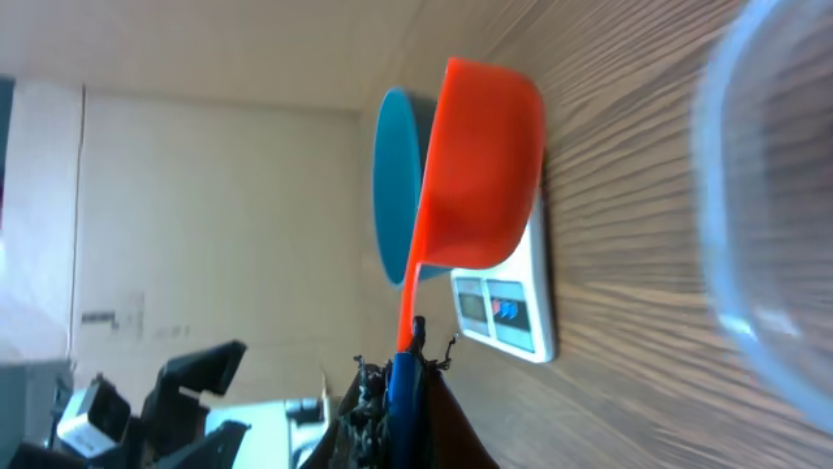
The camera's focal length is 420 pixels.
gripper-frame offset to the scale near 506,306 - 7.5cm to the right, 12.7cm down, 21.7cm forward.
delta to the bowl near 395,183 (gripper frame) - 2.1cm to the left, 6.4cm down, 35.0cm forward.
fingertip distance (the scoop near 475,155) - 5.8cm.
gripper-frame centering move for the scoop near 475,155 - 1.6cm to the right, 4.5cm up.
